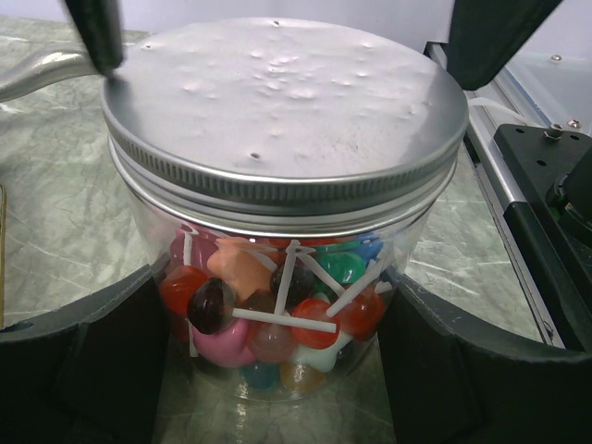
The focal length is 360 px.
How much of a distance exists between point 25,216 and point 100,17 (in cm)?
16.1

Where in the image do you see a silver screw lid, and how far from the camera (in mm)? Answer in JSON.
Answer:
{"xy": [287, 92], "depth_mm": 77}

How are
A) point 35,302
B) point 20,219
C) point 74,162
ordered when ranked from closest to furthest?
point 35,302
point 20,219
point 74,162

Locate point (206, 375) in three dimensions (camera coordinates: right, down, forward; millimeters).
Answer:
(-31, 53, 127)

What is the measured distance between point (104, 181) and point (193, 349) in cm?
13.5

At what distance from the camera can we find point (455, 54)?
0.325 ft

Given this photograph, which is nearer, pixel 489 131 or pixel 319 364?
pixel 319 364

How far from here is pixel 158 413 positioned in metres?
0.122

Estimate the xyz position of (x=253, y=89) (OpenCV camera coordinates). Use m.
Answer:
(-0.009, -0.029, 0.077)

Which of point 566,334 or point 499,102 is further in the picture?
point 499,102

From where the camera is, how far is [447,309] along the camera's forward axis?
93 millimetres

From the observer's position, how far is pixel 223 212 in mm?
63

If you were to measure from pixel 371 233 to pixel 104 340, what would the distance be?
6.4 centimetres

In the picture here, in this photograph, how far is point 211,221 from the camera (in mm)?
65

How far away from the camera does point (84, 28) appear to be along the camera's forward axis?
62 millimetres

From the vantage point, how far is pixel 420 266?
17.8 cm

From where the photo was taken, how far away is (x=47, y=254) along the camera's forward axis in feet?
0.545

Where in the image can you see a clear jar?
[277,305]

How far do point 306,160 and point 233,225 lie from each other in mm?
17
